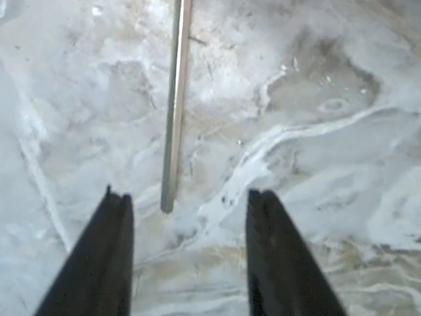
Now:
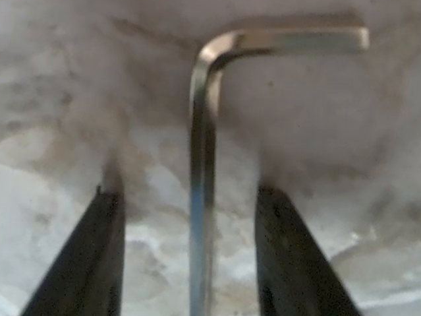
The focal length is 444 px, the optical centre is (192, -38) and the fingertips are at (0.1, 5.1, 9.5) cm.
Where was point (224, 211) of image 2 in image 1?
[195, 38]
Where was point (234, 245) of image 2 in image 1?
[201, 70]
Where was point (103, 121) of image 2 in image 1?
out of view
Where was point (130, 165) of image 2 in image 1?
out of view
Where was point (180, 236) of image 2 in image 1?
[165, 58]
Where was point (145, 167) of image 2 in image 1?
out of view
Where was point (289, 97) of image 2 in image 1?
out of view
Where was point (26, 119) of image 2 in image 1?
out of view
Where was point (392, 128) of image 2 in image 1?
out of view
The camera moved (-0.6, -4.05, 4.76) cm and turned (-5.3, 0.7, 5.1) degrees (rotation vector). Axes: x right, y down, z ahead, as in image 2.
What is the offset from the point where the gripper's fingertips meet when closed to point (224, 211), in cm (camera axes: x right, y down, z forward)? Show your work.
Same point in image 1: (195, 38)
Lens distortion: small
With the camera's turn undone = (195, 38) rotated by (5.3, -0.7, -5.1) degrees = (194, -4)
Parallax in y = -4 − 211 = -215 px
Pixels from centre = -4 − (-38) = 34 px
Depth = (focal length × move down − pixels from centre × move ahead) / parallax = (444 × (-4.05) − 34 × 4.76) / (-215) = (-1798.2 − 161.84) / (-215) = -1960.04 / (-215) = 9.1 cm
Right of the camera ≈ 0.7 cm
Down from the camera ≈ 4.8 cm
From the fingertips = (right, down, depth) − fingertips = (0.7, 4.8, 9.1) − (0.1, 5.1, 9.5) = (0.6, -0.3, -0.4) cm
Between the fingers? yes
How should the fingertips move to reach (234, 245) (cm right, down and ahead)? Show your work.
Same point in image 1: (201, 70)
Lens distortion: small
With the camera's turn undone = (201, 70) rotated by (5.3, -0.7, -5.1) degrees = (203, 26)
Parallax in y = 26 − 245 = -219 px
Pixels from centre = 26 − (-38) = 64 px
Depth = (focal length × move down − pixels from centre × move ahead) / parallax = (444 × (-4.05) − 64 × 4.76) / (-219) = (-1798.2 − 304.64) / (-219) = -2102.84 / (-219) = 9.6 cm
Right of the camera ≈ 0.9 cm
Down from the camera ≈ 5.7 cm
From the fingertips = (right, down, depth) − fingertips = (0.9, 5.7, 9.6) − (0.1, 5.1, 9.5) = (0.8, 0.6, 0.1) cm
Between the fingers? yes
